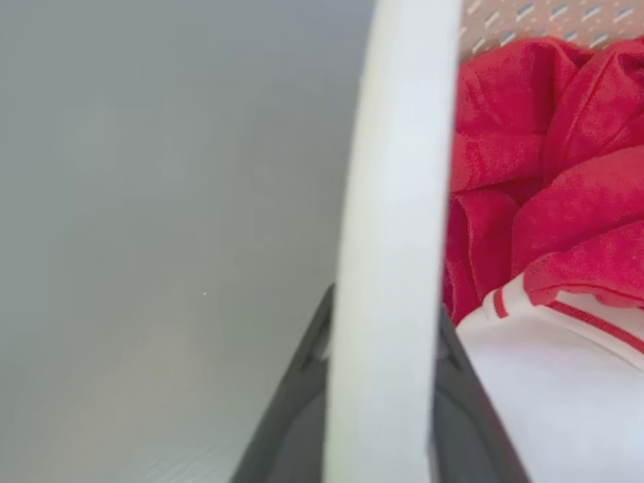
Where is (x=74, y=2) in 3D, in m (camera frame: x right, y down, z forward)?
(-0.131, -0.127, 0.281)

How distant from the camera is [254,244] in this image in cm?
26.9

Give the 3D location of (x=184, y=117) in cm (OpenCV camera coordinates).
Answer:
(-7.3, -6.7, 28.1)

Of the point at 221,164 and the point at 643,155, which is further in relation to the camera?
the point at 221,164

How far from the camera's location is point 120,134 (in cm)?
28.2

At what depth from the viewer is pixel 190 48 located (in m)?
0.28

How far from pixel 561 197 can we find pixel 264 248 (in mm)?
152

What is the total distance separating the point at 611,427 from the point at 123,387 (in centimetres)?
23.1

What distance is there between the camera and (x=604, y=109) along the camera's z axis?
17.3 centimetres

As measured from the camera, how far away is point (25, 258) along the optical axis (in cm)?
27.7

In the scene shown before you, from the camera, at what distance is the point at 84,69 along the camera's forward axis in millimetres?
282

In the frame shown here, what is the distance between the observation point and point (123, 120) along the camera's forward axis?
0.28 meters

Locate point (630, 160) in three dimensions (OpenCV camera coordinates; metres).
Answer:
(0.098, -0.026, 0.155)

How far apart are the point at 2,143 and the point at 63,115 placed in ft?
0.11

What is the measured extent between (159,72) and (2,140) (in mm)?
89

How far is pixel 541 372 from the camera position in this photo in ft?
0.51

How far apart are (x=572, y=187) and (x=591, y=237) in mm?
19

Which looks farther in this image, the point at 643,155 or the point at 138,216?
the point at 138,216

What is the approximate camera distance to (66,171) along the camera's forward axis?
28.0 centimetres

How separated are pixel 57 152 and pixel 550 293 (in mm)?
254
